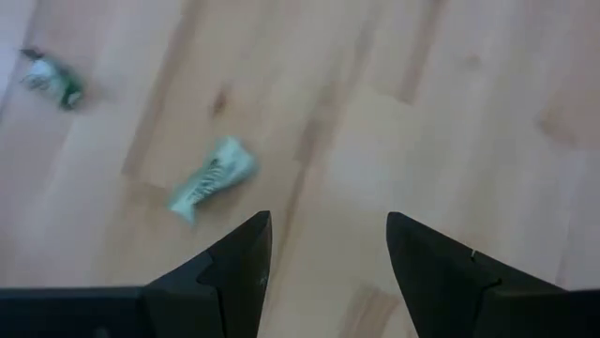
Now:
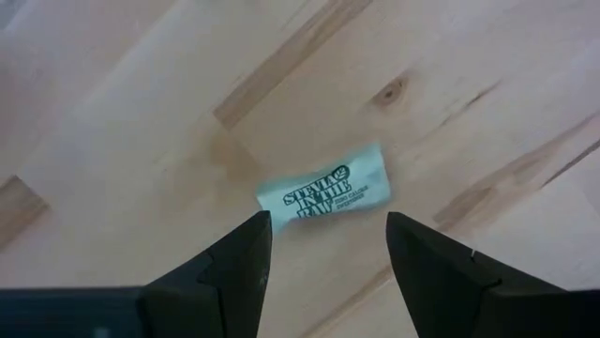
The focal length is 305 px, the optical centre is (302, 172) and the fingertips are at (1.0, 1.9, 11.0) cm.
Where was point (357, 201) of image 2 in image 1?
[232, 173]
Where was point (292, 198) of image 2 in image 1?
[193, 195]
